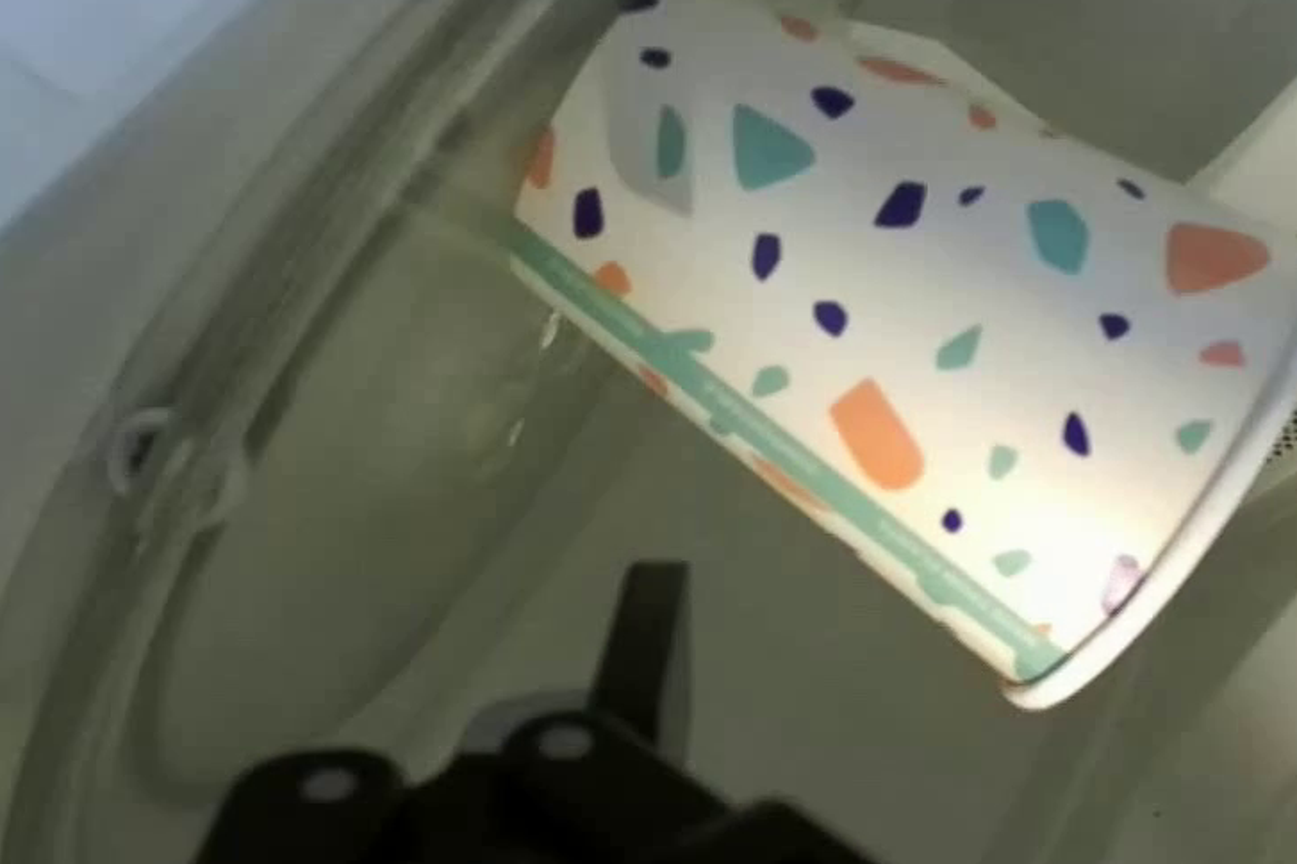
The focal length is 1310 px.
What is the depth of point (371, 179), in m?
0.169
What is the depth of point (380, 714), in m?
0.344
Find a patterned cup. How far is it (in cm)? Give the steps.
Pixel: (983, 336)
Edge pixels: (553, 122), (1231, 506)
Size in pixels = √((1231 - 553)² + (506 - 122)²) = 779 px
Real size ≈ 11.5 cm
Distance from the camera = focal length × real size / size in pixels = 1310 × 11.5 / 779 = 19.3 cm
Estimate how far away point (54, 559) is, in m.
0.158
